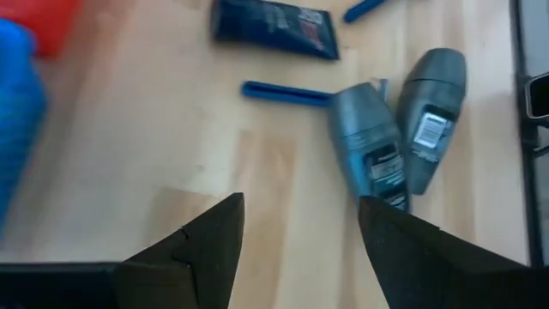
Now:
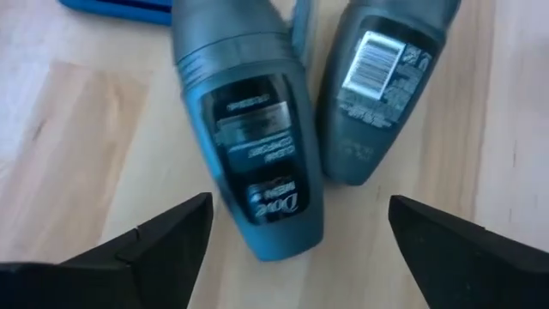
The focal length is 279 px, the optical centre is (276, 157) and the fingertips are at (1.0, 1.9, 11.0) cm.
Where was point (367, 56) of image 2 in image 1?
[427, 126]
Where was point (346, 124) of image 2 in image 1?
[417, 162]
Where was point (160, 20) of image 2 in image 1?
[305, 102]
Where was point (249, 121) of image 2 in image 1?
[386, 166]
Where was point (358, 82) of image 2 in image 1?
[423, 139]
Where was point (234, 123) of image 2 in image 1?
[379, 167]
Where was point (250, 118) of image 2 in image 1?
[386, 164]
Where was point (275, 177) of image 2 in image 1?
[396, 194]
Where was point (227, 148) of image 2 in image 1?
[374, 181]
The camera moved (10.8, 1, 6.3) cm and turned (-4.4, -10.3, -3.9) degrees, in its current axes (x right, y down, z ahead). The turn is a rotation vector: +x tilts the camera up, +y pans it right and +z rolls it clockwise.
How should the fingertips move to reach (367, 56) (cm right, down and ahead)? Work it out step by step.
In image 1: (427, 126)
Lens distortion: small
Without the rotation = (427, 126) rotated by (4.4, 10.3, 3.9) degrees = (505, 112)
Parallax in x = 505 − 367 = 138 px
Pixels from centre = 505 − 276 = 229 px
Depth = (focal length × move right − pixels from centre × move ahead) / parallax = (279 × 10.8 − 229 × 6.3) / 138 = (3013.2 − 1442.7) / 138 = 1570.5 / 138 = 11.4 cm
Right of the camera = (x − centre x) × depth / focal length = (367 − 276) × 11.4 / 279 = 3.7 cm
Down from the camera = (y − centre y) × depth / focal length = (56 − 157) × 11.4 / 279 = -4.1 cm
Offset = (right, down, depth) − fingertips = (3.7, -4.1, 11.4) − (1.0, 1.9, 11.0) = (2.7, -6.0, 0.4) cm
If I closed now, would that point be between the fingertips? no
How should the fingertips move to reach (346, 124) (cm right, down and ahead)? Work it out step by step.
In image 1: (417, 162)
Lens distortion: small
Without the rotation = (417, 162) rotated by (4.4, 10.3, 3.9) degrees = (487, 152)
Parallax in x = 487 − 346 = 141 px
Pixels from centre = 487 − 276 = 211 px
Depth = (focal length × move right − pixels from centre × move ahead) / parallax = (279 × 10.8 − 211 × 6.3) / 141 = (3013.2 − 1329.3) / 141 = 1683.9 / 141 = 11.9 cm
Right of the camera = (x − centre x) × depth / focal length = (346 − 276) × 11.9 / 279 = 3.0 cm
Down from the camera = (y − centre y) × depth / focal length = (124 − 157) × 11.9 / 279 = -1.4 cm
Offset = (right, down, depth) − fingertips = (3.0, -1.4, 11.9) − (1.0, 1.9, 11.0) = (2.0, -3.3, 0.9) cm
If I closed now, would that point be between the fingertips? no
